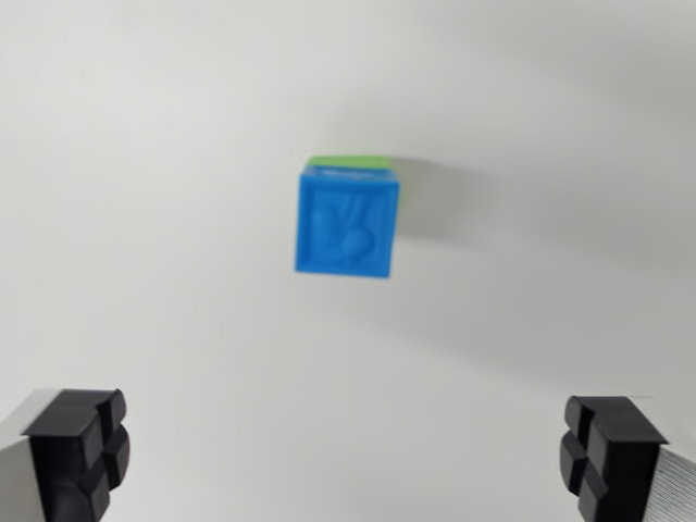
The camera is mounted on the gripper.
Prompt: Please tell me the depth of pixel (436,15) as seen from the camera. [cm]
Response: 36.3 cm

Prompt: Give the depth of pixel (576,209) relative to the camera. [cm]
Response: 39.9 cm

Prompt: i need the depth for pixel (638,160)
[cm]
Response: 38.9 cm

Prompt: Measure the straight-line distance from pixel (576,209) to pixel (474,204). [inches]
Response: 2.9 in

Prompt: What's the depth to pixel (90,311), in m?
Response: 0.419 m

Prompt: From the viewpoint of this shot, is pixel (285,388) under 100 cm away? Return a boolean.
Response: True

